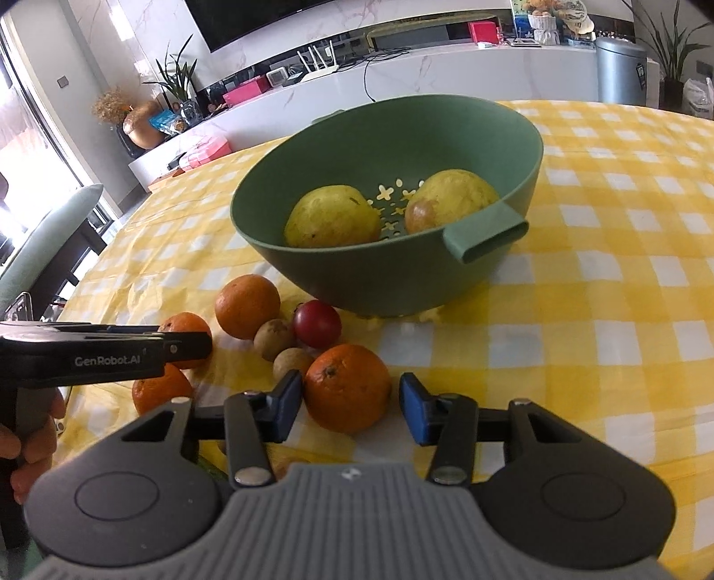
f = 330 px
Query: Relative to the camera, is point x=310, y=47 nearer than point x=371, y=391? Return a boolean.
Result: False
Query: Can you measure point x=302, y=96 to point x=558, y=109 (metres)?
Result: Measured point to point, point x=302, y=96 and point x=558, y=109 are 1.478 m apart.
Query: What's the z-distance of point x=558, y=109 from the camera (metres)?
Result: Point x=558, y=109 is at a depth of 0.328 m.
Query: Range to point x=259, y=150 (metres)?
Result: The scene depth at point x=259, y=150 is 0.507 m.
